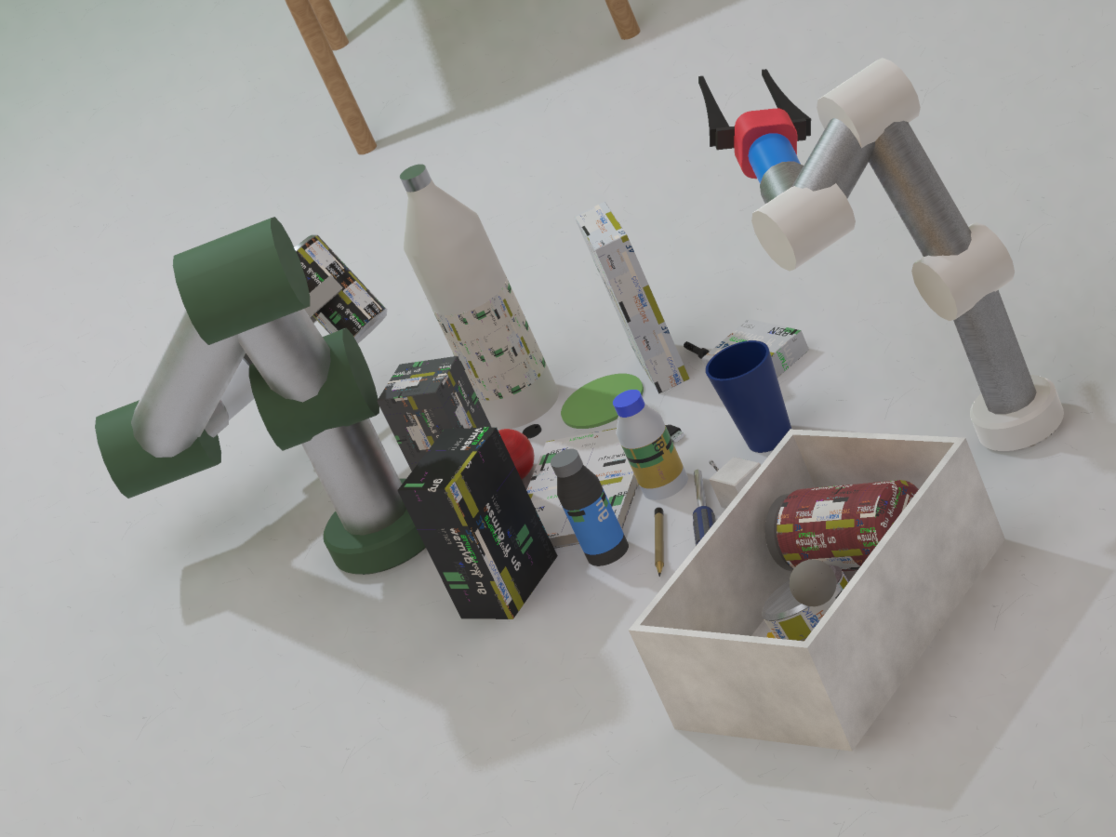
Prompt: From this vantage point, how far off is the can @ (x=351, y=298)? Roughly is fine. Spell it out.
Response: Three hundred seventy-one centimetres

Prompt: farther from camera: pixel (x=103, y=376) than the bottle @ (x=648, y=447)? (Y/N)
Response: Y

Prompt: Depth estimate for the jar @ (x=834, y=523), please. Roughly is fine. Spell it out.
Response: Three hundred nine centimetres

Prompt: Find the depth of pixel (x=99, y=126). Roughly is fine. Spell it out.
Response: Four hundred eighty-six centimetres

